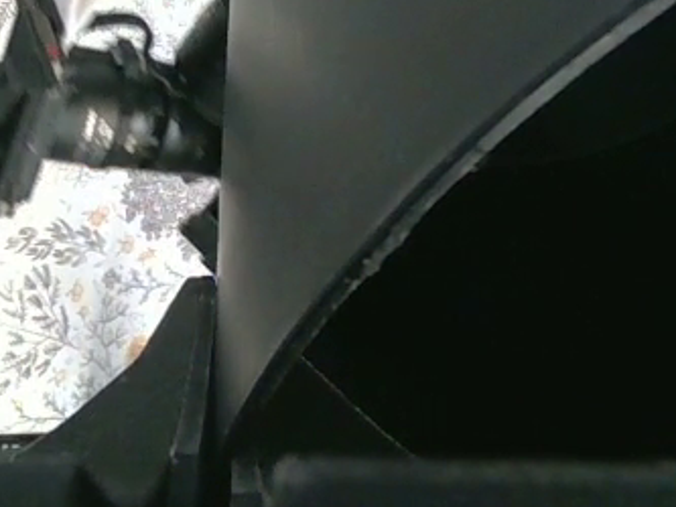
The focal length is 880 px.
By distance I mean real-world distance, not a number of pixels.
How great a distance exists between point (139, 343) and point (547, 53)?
2.433 ft

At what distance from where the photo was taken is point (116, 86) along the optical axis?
0.379m

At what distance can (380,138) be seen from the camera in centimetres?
7.9

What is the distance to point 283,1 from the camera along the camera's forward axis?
106 millimetres

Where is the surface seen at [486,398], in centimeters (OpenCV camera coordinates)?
(3.2, 3.2, 20.5)

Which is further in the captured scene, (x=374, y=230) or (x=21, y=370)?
(x=21, y=370)

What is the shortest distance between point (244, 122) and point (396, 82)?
0.115ft

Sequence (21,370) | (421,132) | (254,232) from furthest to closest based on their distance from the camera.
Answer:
(21,370)
(254,232)
(421,132)

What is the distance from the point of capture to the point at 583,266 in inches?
9.01

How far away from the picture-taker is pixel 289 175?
0.092m

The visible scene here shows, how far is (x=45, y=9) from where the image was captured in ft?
1.160

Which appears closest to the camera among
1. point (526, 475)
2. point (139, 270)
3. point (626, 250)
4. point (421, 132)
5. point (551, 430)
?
point (526, 475)

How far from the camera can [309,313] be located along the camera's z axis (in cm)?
8.1

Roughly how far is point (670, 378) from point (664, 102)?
0.069m

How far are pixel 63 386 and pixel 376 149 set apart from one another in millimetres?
668

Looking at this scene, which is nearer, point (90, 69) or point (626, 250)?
point (626, 250)

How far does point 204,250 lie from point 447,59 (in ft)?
1.232

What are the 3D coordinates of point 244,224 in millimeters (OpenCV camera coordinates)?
(-11, -3, 100)

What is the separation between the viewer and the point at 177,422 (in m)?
0.085

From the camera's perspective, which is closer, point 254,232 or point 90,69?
point 254,232

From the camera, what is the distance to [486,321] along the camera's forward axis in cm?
21.6

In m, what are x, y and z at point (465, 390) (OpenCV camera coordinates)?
(0.028, 0.030, 0.203)

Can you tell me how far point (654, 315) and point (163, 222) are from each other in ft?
2.004
